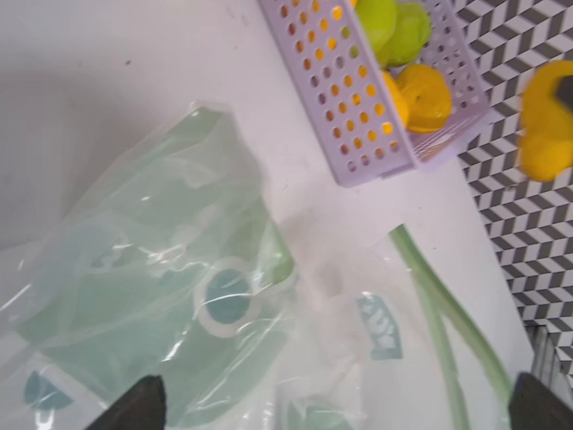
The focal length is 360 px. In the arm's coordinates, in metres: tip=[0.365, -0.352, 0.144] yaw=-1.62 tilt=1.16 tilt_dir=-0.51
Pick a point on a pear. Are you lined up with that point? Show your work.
Pear: pixel (552, 140)
Where the gripper would land if it went straight down: (132, 381)
Offset right in the image ≈ 0.203 m
Offset up in the image ≈ 0.146 m
Image right, in the arm's axes = (cos(yaw), sin(yaw)) = (cos(-1.62), sin(-1.62)) = (-0.049, -0.999)
Image up, in the arm's axes = (-sin(yaw), cos(yaw)) = (0.999, -0.049)
Move = offset right × image right + offset up × image up = 0.203 × (-0.049, -0.999) + 0.146 × (0.999, -0.049) = (0.136, -0.210) m
New position = tip + move = (0.365, -0.352) + (0.136, -0.210) = (0.501, -0.562) m
Distance to move = √(0.136² + (-0.210)²) = 0.250 m
Lined up (within 0.02 m)? 0.250 ≥ 0.02, so no
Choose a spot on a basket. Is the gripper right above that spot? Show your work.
Basket: pixel (330, 64)
Where the gripper would land if it went straight down: (132, 381)
Offset right in the image ≈ 0.080 m
Offset up in the image ≈ 0.200 m
Image right, in the arm's axes = (cos(yaw), sin(yaw)) = (cos(-1.62), sin(-1.62)) = (-0.049, -0.999)
Image up, in the arm's axes = (-sin(yaw), cos(yaw)) = (0.999, -0.049)
Move = offset right × image right + offset up × image up = 0.080 × (-0.049, -0.999) + 0.200 × (0.999, -0.049) = (0.196, -0.090) m
New position = tip + move = (0.365, -0.352) + (0.196, -0.090) = (0.561, -0.442) m
Distance to move = √(0.196² + (-0.090)²) = 0.216 m
Lined up (within 0.02 m)? 0.216 ≥ 0.02, so no
